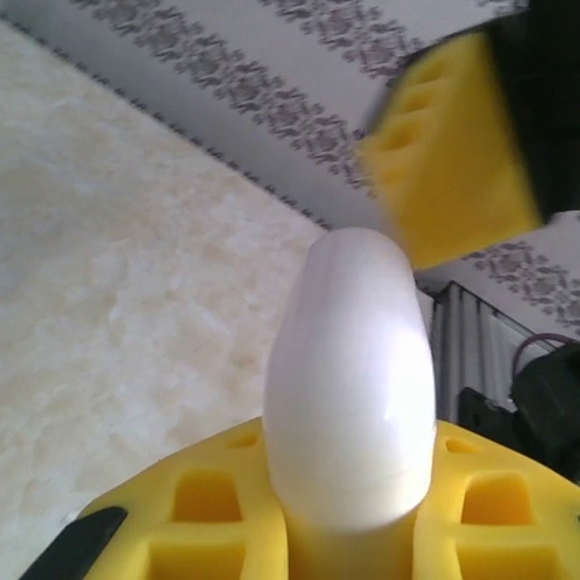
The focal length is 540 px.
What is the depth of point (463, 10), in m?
0.60
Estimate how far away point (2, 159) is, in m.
0.46
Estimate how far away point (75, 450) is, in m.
0.32
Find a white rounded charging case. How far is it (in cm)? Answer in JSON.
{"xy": [348, 376], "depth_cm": 6.1}
